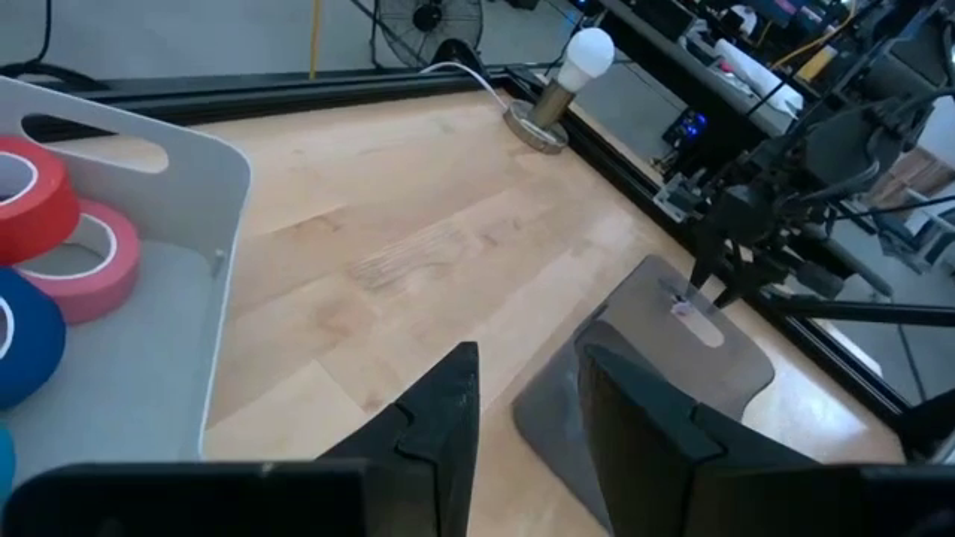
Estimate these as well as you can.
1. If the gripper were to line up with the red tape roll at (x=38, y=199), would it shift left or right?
left
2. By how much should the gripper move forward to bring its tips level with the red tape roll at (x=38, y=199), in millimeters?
108
